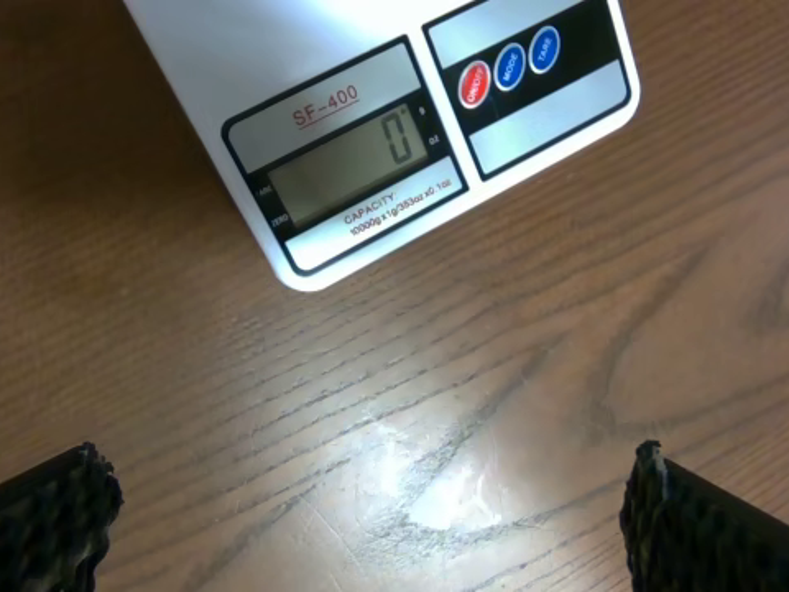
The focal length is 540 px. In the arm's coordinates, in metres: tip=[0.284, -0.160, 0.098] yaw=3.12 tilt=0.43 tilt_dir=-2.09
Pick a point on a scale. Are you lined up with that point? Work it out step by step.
Scale: pixel (378, 109)
Spot straight below the gripper: (309, 364)
Gap right in the image: about 0.020 m
Gap up in the image: about 0.088 m
Image right, in the arm's axes = (cos(yaw), sin(yaw)) = (cos(3.12), sin(3.12)) = (-1.000, 0.022)
Image up, in the arm's axes = (-sin(yaw), cos(yaw)) = (-0.022, -1.000)
Move = gap right * image right + gap up * image up = 0.020 * (-1.000, 0.022) + 0.088 * (-0.022, -1.000) = (-0.022, -0.088) m
New position = tip + move = (0.284, -0.160) + (-0.022, -0.088) = (0.262, -0.248) m
Distance to move = sqrt((-0.022)^2 + (-0.088)^2) = 0.091 m
Lined up (within 0.02 m)? 0.091 >= 0.02, so no
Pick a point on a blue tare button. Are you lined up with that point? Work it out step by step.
Blue tare button: pixel (510, 66)
Spot straight below the gripper: (309, 364)
Gap right in the image: about 0.067 m
Gap up in the image: about 0.106 m
Image right, in the arm's axes = (cos(yaw), sin(yaw)) = (cos(3.12), sin(3.12)) = (-1.000, 0.022)
Image up, in the arm's axes = (-sin(yaw), cos(yaw)) = (-0.022, -1.000)
Move = gap right * image right + gap up * image up = 0.067 * (-1.000, 0.022) + 0.106 * (-0.022, -1.000) = (-0.069, -0.105) m
New position = tip + move = (0.284, -0.160) + (-0.069, -0.105) = (0.215, -0.265) m
Distance to move = sqrt((-0.069)^2 + (-0.105)^2) = 0.126 m
Lined up (within 0.02 m)? 0.126 >= 0.02, so no
